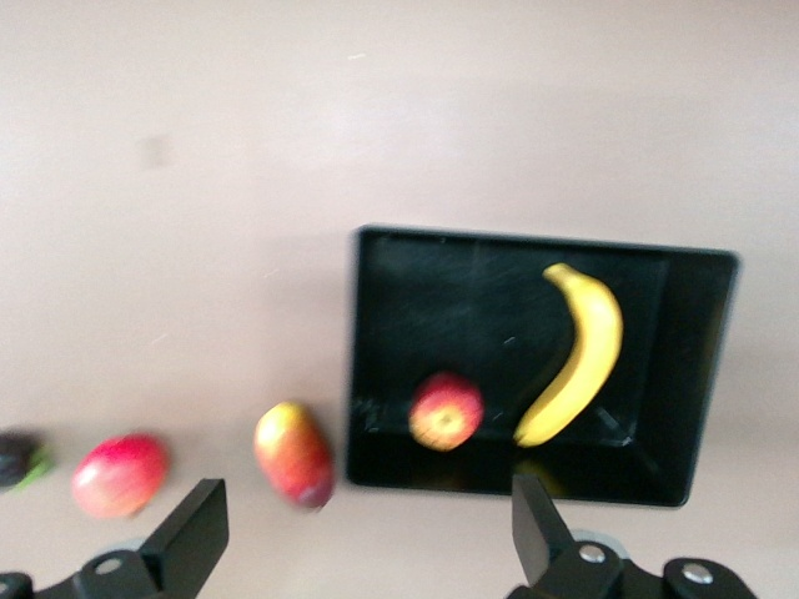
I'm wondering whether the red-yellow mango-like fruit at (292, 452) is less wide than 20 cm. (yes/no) Yes
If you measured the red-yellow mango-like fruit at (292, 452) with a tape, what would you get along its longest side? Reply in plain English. Looks like 11.6 cm.
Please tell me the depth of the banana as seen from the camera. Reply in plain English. Depth: 46.1 cm.
